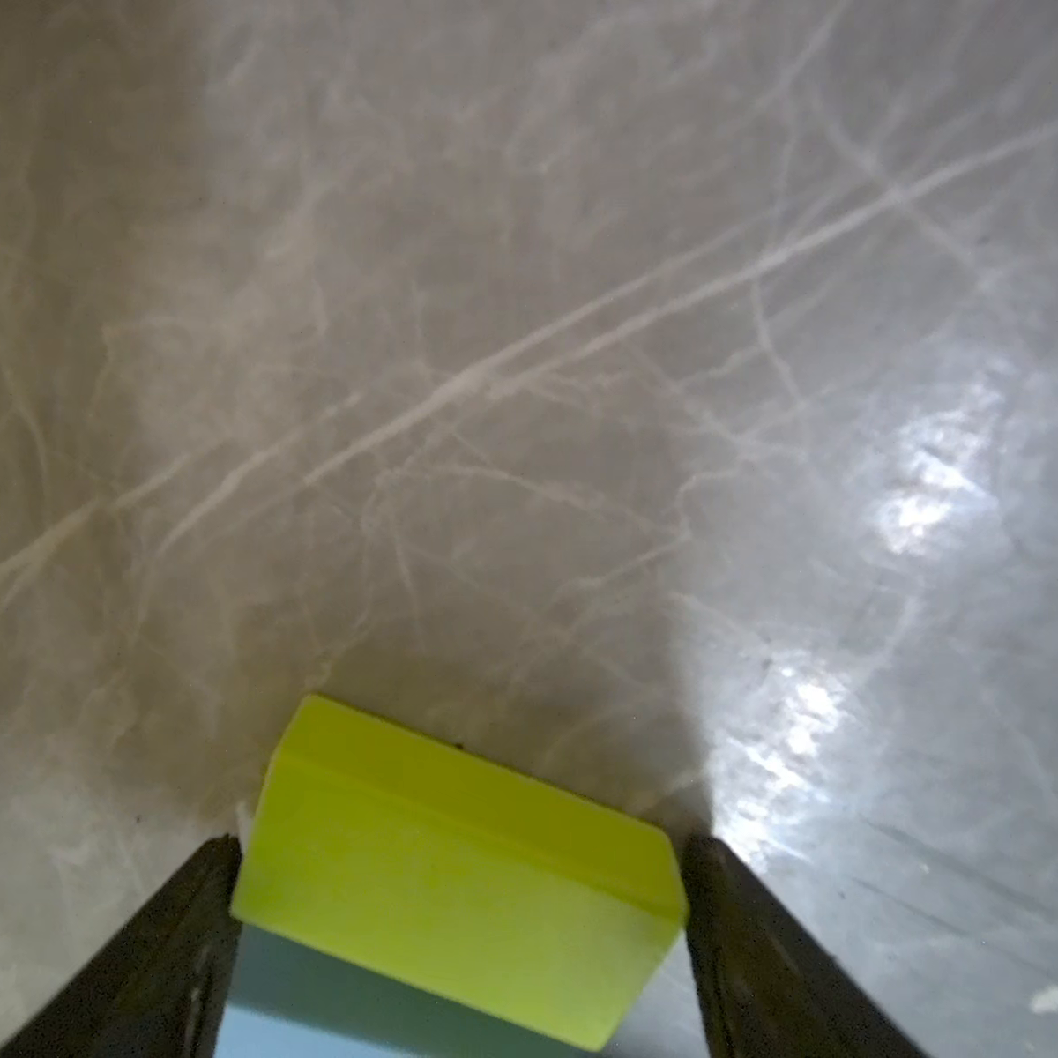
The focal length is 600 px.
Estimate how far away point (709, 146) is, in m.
0.068
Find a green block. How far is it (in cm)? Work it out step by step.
Pixel: (428, 865)
Endpoints: (260, 800), (664, 956)
Span in the image = sqrt((664 - 260)**2 + (956 - 800)**2) = 433 px
Actual span ~ 6.0 cm
Depth = focal length * actual span / span in the image = 600 * 6.0 / 433 = 8.3 cm
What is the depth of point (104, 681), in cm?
10.0
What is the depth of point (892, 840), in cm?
9.3
